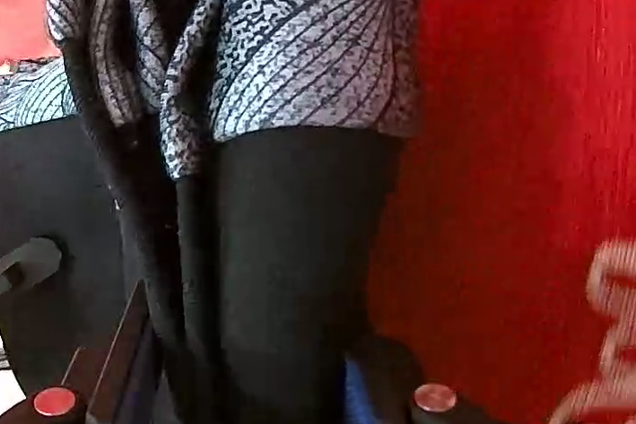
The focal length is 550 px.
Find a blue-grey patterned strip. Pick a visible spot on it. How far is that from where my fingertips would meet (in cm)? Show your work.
Where the fingertips would meet: pixel (246, 301), depth ≈ 12.9 cm
Blue-grey patterned strip: pixel (321, 0), depth ≈ 9.2 cm
Forward = object depth − fingertip depth = 9.2 − 12.9 = -3.7 cm
Right of the fingertips ≈ 1.3 cm
Down from the fingertips ≈ -6.2 cm
Total distance = √(forward² + right² + down²) = √((-3.7)² + 1.3² + (-6.2)²) = 7.3 cm
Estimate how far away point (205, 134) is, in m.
0.10
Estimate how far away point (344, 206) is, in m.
0.09
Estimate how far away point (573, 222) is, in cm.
16.0
